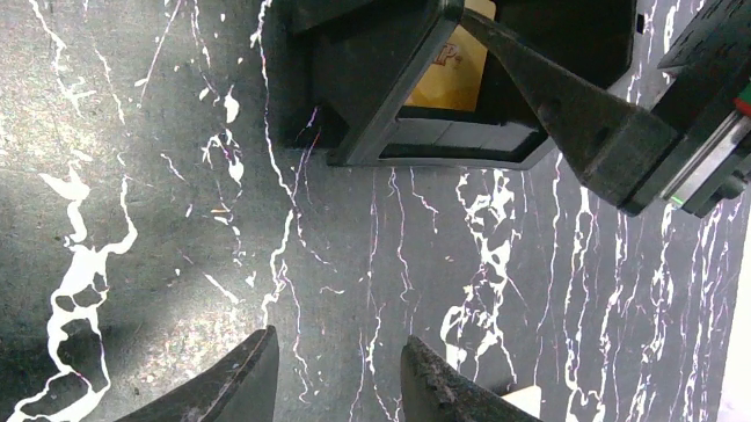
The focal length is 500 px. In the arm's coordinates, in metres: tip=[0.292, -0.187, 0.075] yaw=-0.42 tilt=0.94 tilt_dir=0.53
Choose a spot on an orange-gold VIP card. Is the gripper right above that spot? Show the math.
Orange-gold VIP card: pixel (449, 86)
Spot straight below the gripper: (240, 308)
Offset right in the picture ≈ 0.108 m
Offset up in the picture ≈ 0.096 m
Picture right, in the arm's axes = (cos(yaw), sin(yaw)) = (cos(-0.42), sin(-0.42)) = (0.913, -0.408)
Picture up, in the arm's axes = (-sin(yaw), cos(yaw)) = (0.408, 0.913)
Move = offset right · picture right + offset up · picture up = 0.108 · (0.913, -0.408) + 0.096 · (0.408, 0.913) = (0.138, 0.044) m
New position = tip + move = (0.292, -0.187) + (0.138, 0.044) = (0.430, -0.143) m
Distance to move = √(0.138² + 0.044²) = 0.145 m
Lined up (within 0.02 m)? 0.145 ≥ 0.02, so no
